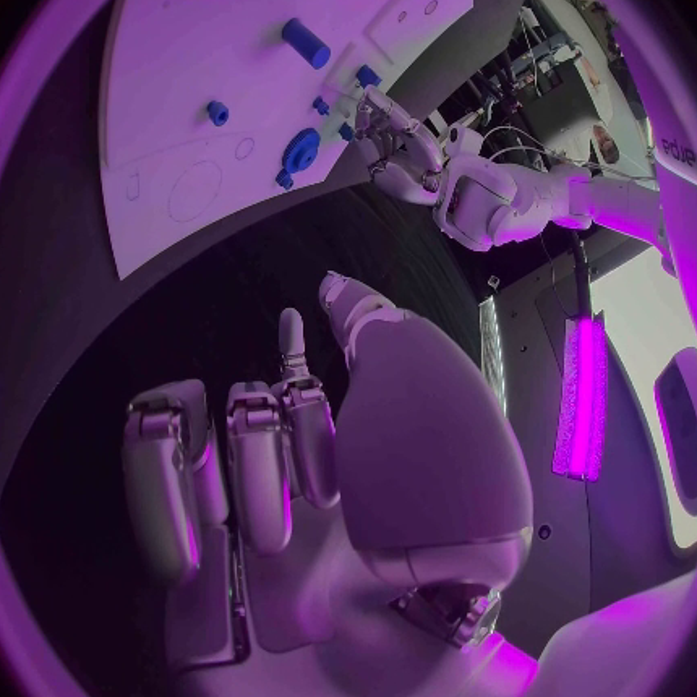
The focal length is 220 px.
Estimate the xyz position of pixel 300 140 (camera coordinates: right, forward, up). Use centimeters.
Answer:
(-6.1, 23.2, 21.6)

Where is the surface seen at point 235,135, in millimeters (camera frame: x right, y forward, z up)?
(-107, 157, 165)

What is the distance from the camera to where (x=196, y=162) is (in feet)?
0.471

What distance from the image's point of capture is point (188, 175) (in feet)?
0.480

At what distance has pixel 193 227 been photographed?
0.202 metres

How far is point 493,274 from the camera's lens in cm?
247.6

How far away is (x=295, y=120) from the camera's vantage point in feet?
0.671

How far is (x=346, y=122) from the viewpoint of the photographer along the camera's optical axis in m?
0.281

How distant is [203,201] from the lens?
18.8 cm

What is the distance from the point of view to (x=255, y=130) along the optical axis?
17.1cm

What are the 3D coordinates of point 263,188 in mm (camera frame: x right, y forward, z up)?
(-121, 270, 184)

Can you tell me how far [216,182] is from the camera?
0.184 m
